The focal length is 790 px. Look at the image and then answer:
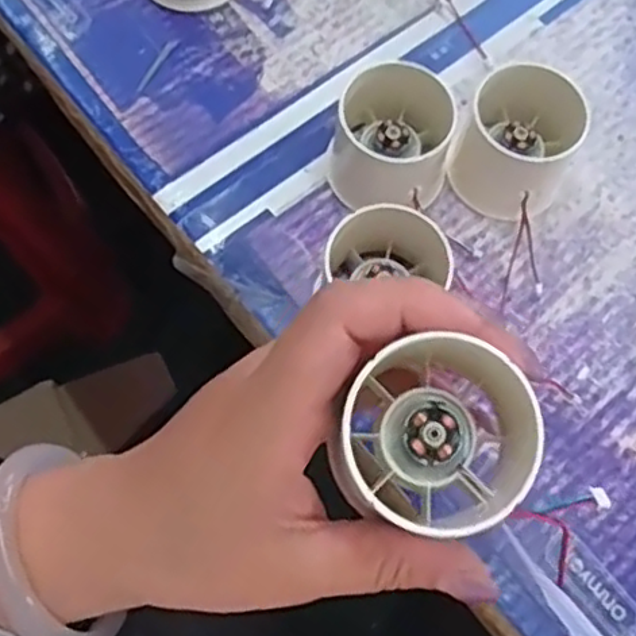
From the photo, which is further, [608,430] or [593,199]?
[593,199]

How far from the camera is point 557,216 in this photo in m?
0.370

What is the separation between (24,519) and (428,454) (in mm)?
131

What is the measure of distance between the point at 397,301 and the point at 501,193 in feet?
0.624

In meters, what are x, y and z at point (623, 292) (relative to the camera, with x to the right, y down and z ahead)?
(0.141, -0.012, 0.360)

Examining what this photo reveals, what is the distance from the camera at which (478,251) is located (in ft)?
1.192

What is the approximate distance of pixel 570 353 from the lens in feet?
1.145

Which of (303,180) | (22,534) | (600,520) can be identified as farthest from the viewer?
(303,180)

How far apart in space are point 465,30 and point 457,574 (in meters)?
0.289

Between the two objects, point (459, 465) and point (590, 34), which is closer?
point (459, 465)

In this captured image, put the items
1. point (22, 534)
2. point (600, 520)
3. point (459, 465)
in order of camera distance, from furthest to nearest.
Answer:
point (600, 520), point (22, 534), point (459, 465)

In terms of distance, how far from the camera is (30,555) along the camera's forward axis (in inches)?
9.91

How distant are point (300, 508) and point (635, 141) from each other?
0.883 feet

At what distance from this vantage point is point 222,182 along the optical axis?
371 mm

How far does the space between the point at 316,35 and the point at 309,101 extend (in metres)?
0.040

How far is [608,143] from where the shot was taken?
1.263 feet

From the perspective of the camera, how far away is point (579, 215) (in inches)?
14.61

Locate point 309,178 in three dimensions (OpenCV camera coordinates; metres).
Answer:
(-0.004, -0.067, 0.374)

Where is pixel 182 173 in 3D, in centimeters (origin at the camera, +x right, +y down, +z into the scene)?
(-6.4, -6.9, 37.4)

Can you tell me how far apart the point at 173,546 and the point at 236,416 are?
43 mm

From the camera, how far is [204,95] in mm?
387

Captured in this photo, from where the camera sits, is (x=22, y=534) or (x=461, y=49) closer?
(x=22, y=534)

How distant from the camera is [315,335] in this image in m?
0.208
